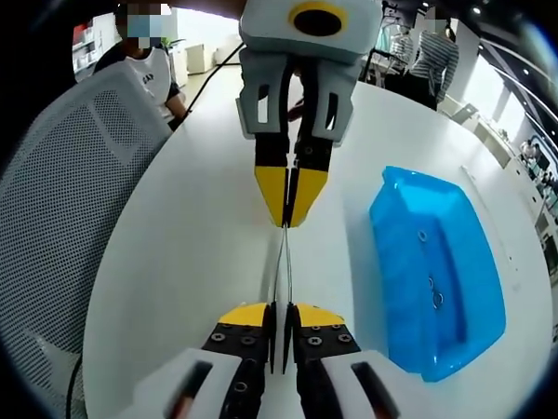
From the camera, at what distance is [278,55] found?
9.9 centimetres

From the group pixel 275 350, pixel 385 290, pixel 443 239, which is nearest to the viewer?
pixel 275 350

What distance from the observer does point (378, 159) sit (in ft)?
0.802

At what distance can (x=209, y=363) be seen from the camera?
0.157ft

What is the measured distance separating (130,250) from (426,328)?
0.229 meters

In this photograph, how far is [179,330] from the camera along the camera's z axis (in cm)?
10.6

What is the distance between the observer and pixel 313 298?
129 millimetres

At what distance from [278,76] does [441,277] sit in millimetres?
224

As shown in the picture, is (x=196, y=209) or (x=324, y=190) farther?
(x=324, y=190)

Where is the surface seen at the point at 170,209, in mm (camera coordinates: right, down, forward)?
(-104, 0, 168)

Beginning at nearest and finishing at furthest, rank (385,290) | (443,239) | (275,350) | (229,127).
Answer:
(275,350), (385,290), (443,239), (229,127)

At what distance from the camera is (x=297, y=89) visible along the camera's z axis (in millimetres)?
397

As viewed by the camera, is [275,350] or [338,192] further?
[338,192]

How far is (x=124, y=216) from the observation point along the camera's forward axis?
158 mm

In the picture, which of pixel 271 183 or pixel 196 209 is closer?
pixel 271 183

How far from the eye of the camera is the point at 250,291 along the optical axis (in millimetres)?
130

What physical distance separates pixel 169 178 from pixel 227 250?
115 millimetres

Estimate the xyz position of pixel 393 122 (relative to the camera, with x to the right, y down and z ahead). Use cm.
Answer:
(25.0, -19.4, 34.8)

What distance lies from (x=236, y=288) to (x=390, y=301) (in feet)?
0.381

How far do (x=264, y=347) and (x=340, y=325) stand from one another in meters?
0.036

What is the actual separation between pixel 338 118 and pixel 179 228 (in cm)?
15.3

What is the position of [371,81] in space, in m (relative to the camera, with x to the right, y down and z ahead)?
(1.062, -1.506, 1.749)

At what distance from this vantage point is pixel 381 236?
0.150m
